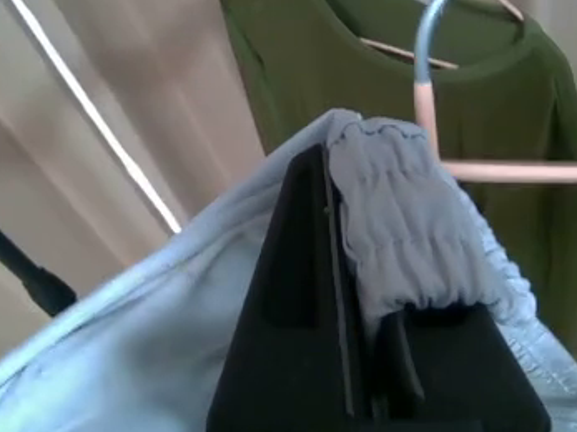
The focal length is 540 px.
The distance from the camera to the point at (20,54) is 66.1 cm.
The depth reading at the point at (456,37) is 47.6 cm.
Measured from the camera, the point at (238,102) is 84.6 cm away.
